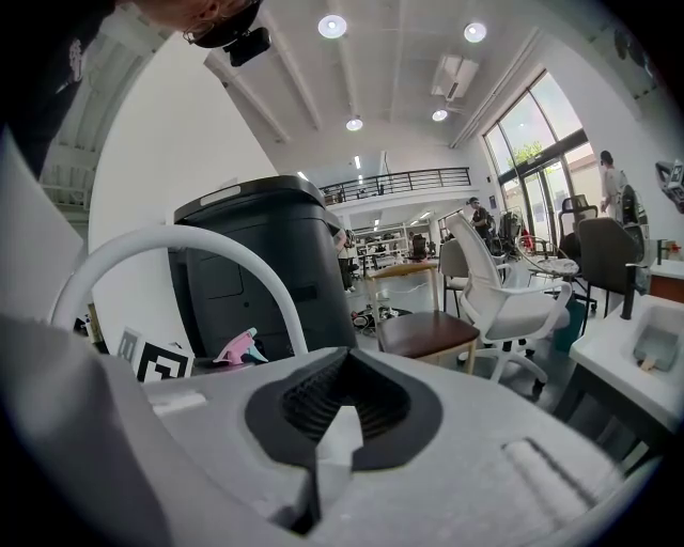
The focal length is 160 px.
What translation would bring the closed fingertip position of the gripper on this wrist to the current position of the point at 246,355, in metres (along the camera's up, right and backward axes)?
(-0.098, -0.168, -0.137)

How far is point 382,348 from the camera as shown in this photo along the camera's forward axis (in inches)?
23.26

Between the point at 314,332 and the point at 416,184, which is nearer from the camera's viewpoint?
the point at 314,332

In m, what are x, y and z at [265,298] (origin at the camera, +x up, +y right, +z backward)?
(-0.079, -0.223, -0.427)

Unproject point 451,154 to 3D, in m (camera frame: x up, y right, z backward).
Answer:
(4.254, 3.911, -4.495)

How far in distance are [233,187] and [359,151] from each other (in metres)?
6.01

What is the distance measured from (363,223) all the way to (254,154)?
452.5 cm

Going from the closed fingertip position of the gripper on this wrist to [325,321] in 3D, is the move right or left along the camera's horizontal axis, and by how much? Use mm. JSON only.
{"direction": "left", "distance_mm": 49}

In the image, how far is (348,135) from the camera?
14.534ft

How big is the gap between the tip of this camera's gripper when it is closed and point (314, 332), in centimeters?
37.8

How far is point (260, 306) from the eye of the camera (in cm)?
42.7

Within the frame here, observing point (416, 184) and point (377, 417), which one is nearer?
point (377, 417)

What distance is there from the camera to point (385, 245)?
5605 mm

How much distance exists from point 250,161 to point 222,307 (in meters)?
2.64

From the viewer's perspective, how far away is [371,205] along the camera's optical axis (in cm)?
534.4

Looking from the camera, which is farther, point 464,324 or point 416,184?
point 416,184

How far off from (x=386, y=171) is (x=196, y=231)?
6624 millimetres

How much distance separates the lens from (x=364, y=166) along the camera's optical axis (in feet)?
17.35

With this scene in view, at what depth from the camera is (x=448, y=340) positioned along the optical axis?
0.53 meters

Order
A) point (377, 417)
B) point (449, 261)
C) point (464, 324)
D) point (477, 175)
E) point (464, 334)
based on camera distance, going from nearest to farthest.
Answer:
point (377, 417) < point (464, 334) < point (464, 324) < point (449, 261) < point (477, 175)

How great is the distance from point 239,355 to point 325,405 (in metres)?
0.23

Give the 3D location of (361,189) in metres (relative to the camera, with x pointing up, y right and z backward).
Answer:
(2.953, 0.633, -5.493)

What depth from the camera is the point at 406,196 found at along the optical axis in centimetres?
501.4

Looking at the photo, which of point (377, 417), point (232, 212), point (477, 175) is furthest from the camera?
point (477, 175)

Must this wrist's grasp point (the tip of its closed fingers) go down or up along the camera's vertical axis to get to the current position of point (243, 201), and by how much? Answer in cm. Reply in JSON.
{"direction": "up", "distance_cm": 23.9}

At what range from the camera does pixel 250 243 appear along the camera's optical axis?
16.39 inches

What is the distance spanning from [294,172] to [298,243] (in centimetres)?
625.0
